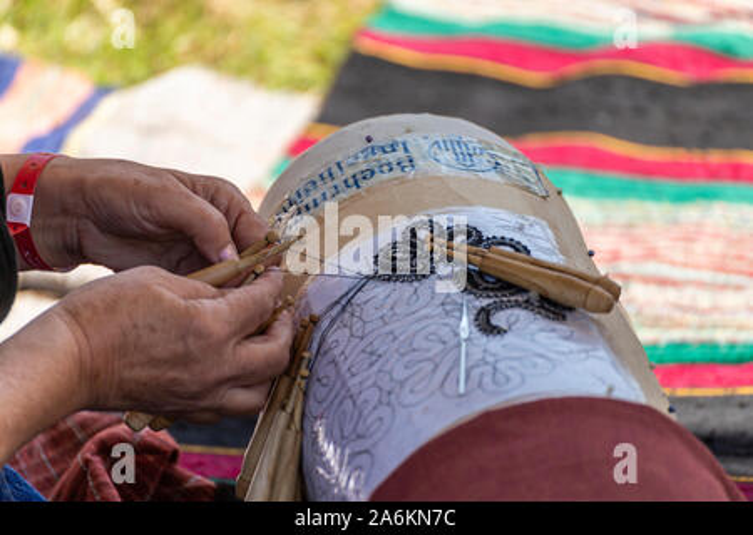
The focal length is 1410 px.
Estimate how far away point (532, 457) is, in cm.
55.1
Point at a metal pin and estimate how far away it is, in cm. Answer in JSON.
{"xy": [462, 348], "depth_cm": 60.0}
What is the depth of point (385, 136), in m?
0.741
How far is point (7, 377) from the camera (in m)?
0.576
